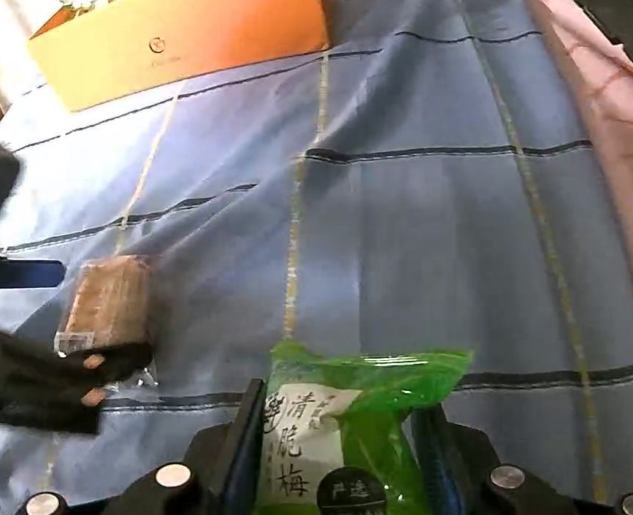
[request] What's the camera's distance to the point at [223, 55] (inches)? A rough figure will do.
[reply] Roughly 17 in
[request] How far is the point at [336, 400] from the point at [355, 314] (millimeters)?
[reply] Roughly 168 mm
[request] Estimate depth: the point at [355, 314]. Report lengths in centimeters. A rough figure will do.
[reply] Roughly 27 cm
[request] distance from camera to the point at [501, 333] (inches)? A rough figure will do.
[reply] Roughly 9 in
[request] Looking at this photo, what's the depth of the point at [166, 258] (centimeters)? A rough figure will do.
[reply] Roughly 33 cm
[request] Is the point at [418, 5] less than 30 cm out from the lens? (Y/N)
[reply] N
